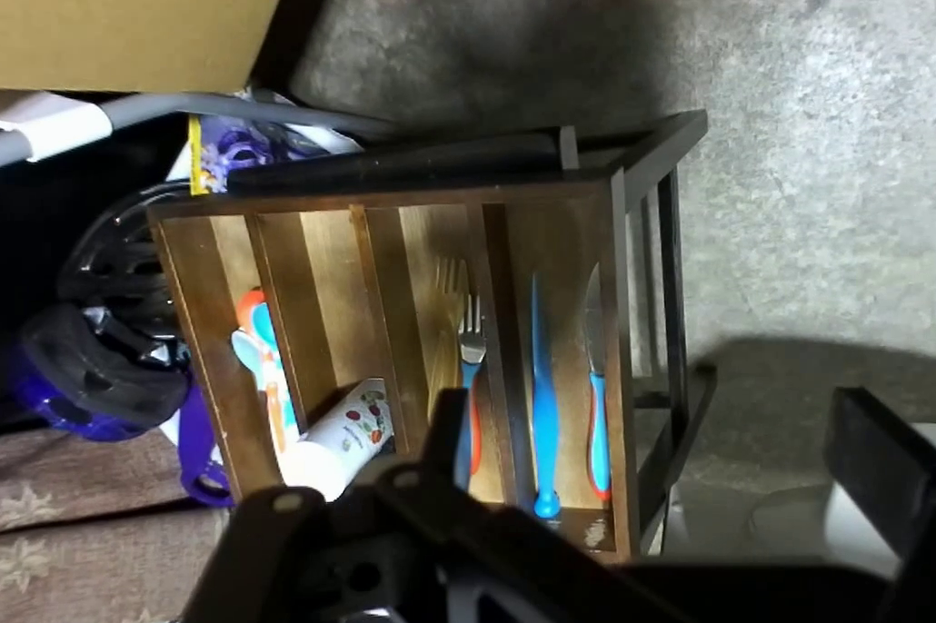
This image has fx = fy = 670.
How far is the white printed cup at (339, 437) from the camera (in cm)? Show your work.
Actual size ≈ 3.9 cm
Opposite edges: (322, 418), (364, 465)
Size in pixels = √((364 - 322)² + (465 - 418)²) = 63 px
Distance = focal length · actual size / size in pixels = 670 · 3.9 / 63 = 41.5 cm
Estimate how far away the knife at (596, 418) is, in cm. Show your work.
Actual size ≈ 14.3 cm
Opposite edges: (591, 274), (599, 498)
Size in pixels = √((599 - 591)² + (498 - 274)²) = 224 px
Distance = focal length · actual size / size in pixels = 670 · 14.3 / 224 = 42.8 cm
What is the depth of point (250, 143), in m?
0.82
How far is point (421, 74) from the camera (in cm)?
108.5
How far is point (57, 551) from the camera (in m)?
0.91
